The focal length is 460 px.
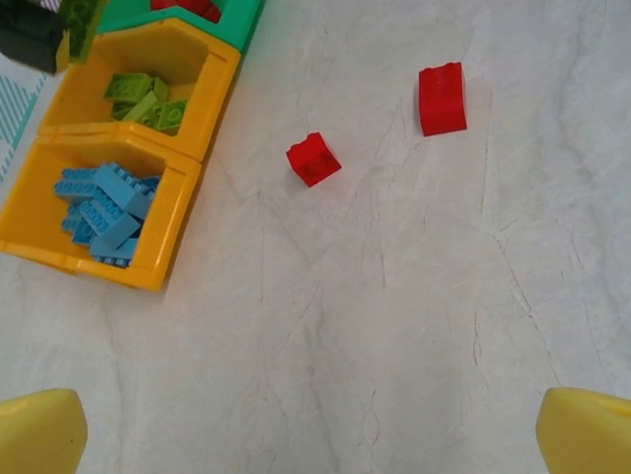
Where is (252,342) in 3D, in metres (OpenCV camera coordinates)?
(-0.048, 0.081, 0.346)

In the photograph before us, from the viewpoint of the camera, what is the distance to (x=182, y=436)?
34.3 centimetres

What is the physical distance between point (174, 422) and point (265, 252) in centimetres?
15.1

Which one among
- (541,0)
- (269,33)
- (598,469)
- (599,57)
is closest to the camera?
(598,469)

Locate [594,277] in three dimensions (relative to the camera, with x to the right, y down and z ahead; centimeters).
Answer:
(16.3, 2.4, 26.7)

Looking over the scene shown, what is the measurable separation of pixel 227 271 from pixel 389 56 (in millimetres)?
231

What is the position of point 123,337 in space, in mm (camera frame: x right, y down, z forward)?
(-173, 91, 404)

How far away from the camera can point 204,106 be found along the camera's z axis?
0.414m

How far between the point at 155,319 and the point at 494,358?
0.277 meters

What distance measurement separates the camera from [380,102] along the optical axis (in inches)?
14.94

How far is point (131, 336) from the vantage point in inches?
15.77

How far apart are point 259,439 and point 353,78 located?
0.995 feet

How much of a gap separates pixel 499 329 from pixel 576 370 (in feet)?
0.147

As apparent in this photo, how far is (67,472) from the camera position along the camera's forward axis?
86 mm

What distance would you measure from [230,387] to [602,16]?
14.98 inches

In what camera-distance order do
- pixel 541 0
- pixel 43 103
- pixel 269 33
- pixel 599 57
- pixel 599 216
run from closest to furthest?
pixel 599 216 < pixel 599 57 < pixel 541 0 < pixel 269 33 < pixel 43 103

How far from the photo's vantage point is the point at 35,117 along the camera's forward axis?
0.619m

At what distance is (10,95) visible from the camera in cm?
64.7

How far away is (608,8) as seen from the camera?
1.066 feet

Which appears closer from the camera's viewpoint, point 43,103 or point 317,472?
point 317,472

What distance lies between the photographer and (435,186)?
13.01 inches

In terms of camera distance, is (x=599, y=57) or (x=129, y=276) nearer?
(x=599, y=57)

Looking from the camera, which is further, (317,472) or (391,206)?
(391,206)
